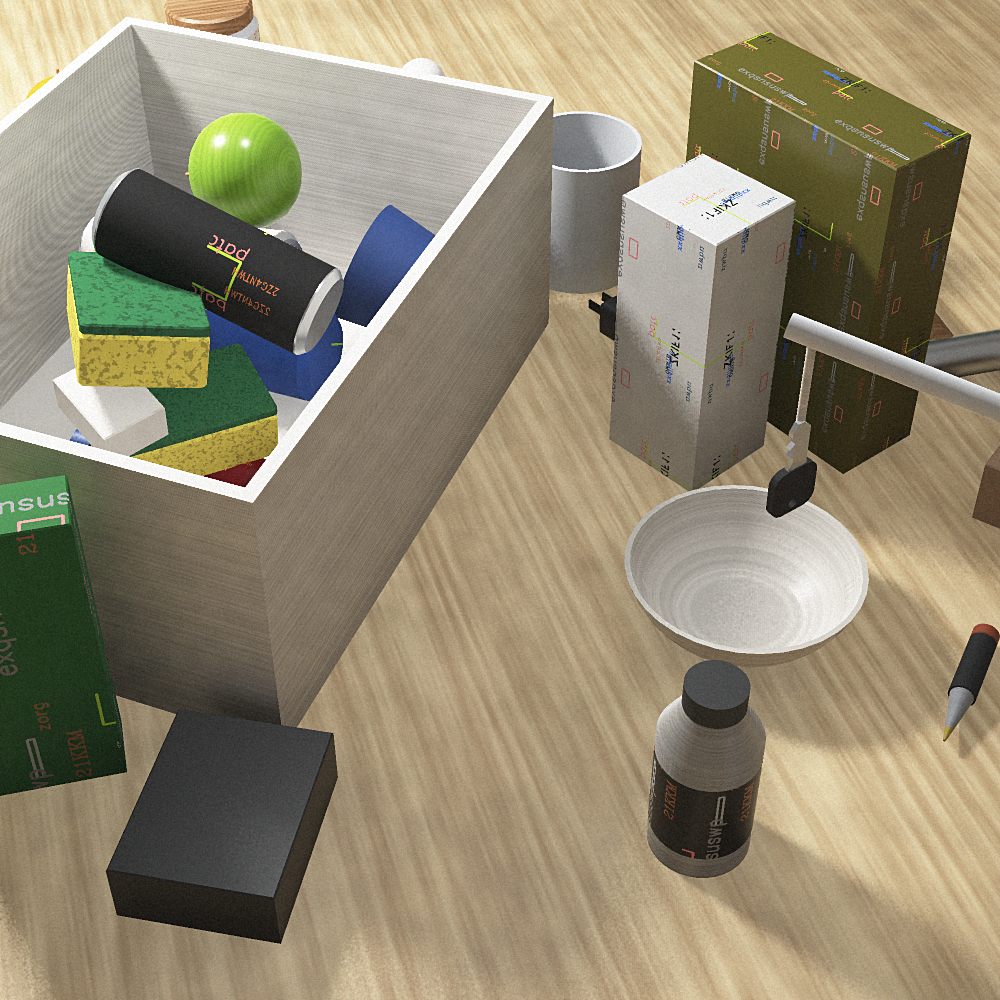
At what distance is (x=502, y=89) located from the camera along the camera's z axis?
105.8cm

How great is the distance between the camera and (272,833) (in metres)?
0.800

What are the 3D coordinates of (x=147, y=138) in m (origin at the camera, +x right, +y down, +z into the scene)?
(-0.243, -0.249, 1.179)

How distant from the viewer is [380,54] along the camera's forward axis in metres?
1.453

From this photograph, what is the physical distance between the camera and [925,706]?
90.6 centimetres

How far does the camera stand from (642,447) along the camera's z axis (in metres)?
1.048

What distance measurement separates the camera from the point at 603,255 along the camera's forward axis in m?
1.172

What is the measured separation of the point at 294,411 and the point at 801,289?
32.5 centimetres

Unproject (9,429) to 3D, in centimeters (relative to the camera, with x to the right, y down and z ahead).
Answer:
(-23.2, -3.3, 81.1)

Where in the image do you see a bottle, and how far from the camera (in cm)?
[706, 773], 77.4 cm

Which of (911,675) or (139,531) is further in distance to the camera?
(911,675)

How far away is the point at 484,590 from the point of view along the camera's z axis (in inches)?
38.24

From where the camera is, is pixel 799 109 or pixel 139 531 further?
pixel 799 109

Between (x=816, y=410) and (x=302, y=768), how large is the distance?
0.402 metres

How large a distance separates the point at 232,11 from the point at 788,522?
0.627 metres

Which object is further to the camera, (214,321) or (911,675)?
(214,321)

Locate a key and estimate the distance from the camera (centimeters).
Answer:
(794, 476), 55.7 centimeters

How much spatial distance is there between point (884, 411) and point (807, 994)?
0.391 m

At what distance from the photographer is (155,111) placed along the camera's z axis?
1.163 m
